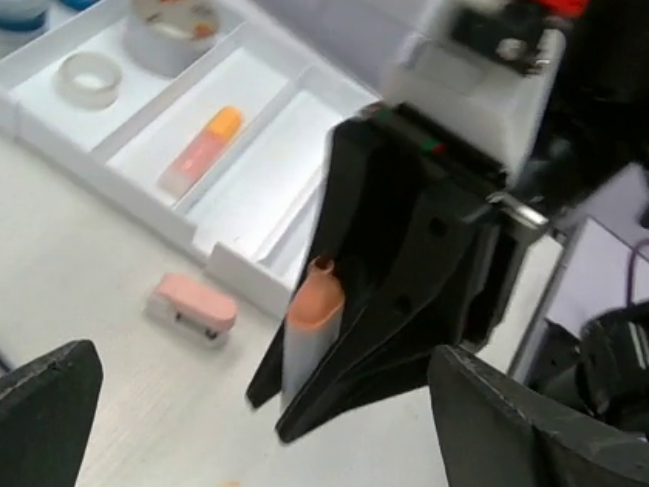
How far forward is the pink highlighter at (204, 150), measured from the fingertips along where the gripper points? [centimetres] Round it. I'd say 35 centimetres.
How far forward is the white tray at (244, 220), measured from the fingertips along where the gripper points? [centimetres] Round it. I'd say 30 centimetres.
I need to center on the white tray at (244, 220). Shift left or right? I'm going with left.
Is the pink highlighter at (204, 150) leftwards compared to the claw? Yes.
